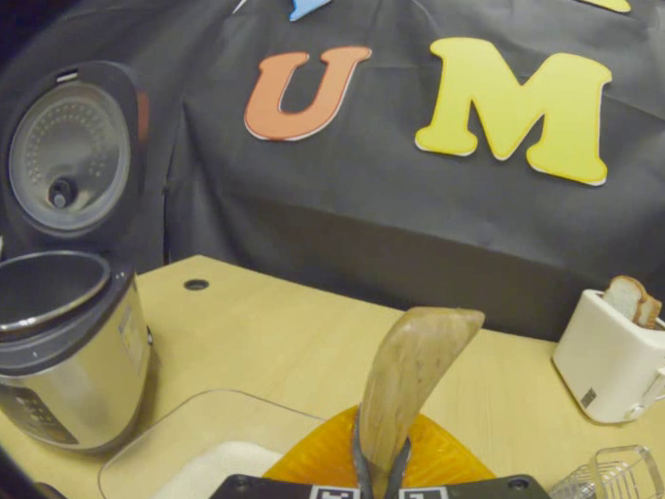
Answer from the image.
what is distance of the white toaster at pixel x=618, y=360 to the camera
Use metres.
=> approx. 0.243 metres
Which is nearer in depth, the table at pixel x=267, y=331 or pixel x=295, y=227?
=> the table at pixel x=267, y=331
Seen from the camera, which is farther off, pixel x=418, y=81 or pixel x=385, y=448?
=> pixel x=418, y=81
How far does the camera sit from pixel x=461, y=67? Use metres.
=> approx. 0.489 metres
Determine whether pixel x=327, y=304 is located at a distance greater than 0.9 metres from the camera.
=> no
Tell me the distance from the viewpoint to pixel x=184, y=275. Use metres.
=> approx. 0.697 metres
